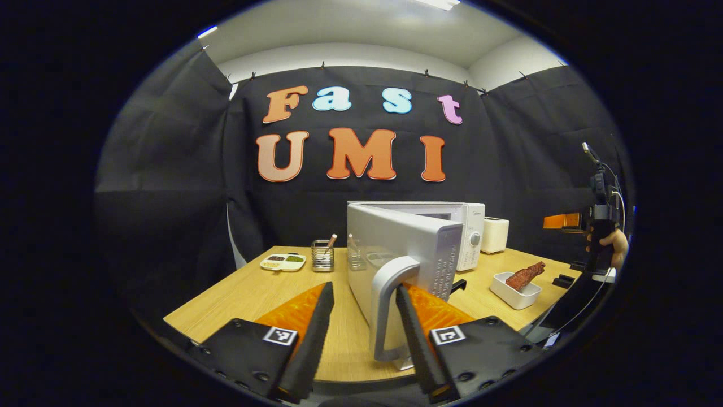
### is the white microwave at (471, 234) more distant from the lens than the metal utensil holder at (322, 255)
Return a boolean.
False

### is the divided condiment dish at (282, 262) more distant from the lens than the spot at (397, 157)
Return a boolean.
False

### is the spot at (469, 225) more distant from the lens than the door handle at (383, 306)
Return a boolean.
True

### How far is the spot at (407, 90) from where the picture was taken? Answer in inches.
37.0 in

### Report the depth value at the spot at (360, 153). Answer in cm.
92.2 cm

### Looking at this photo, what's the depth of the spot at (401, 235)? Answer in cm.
15.2 cm

